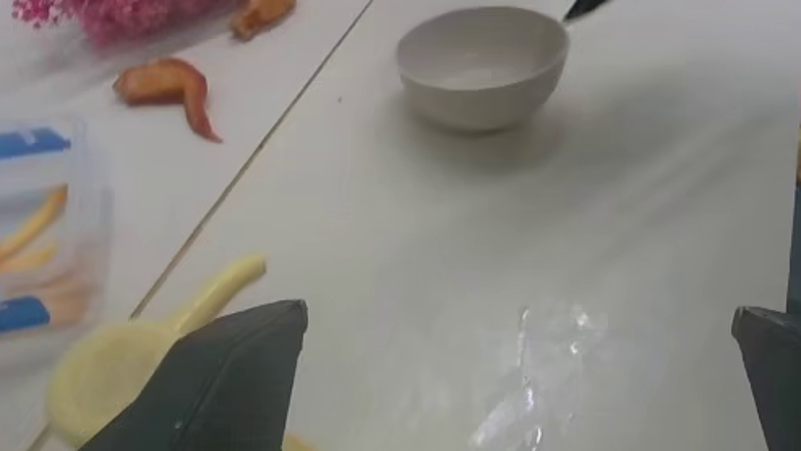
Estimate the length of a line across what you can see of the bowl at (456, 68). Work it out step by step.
Actual span ≈ 11.3 cm
Edges: (399, 68), (561, 68)
Apparent span = 561 - 399 = 162 px
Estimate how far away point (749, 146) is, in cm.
43.6
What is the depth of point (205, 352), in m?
0.074
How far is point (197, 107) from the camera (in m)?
0.461
